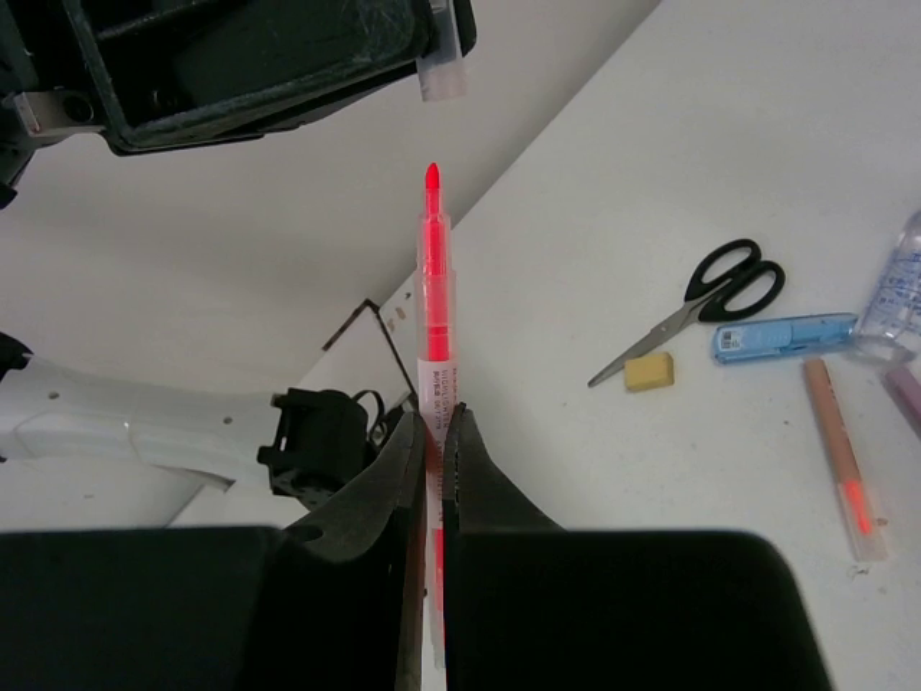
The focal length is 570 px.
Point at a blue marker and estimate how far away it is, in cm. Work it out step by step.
Position in the image: (746, 341)
Edge pixels: (783, 318), (787, 355)
Span in the image = √((787 - 783)² + (355 - 318)²) = 37 px
True span ≈ 2.3 cm
Distance = focal length · true span / span in the image = 570 · 2.3 / 37 = 35.4 cm
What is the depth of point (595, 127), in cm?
59.7
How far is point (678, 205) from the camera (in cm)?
46.8
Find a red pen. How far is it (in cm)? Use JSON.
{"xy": [433, 272], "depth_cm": 12.9}
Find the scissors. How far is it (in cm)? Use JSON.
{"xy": [705, 298], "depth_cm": 40.5}
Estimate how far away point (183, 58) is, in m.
0.14
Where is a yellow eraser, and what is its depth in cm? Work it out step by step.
Position in the image: (648, 373)
Edge pixels: (625, 376), (672, 367)
Span in the image = √((672 - 625)² + (376 - 367)²) = 48 px
True span ≈ 3.3 cm
Distance = focal length · true span / span in the image = 570 · 3.3 / 48 = 39.2 cm
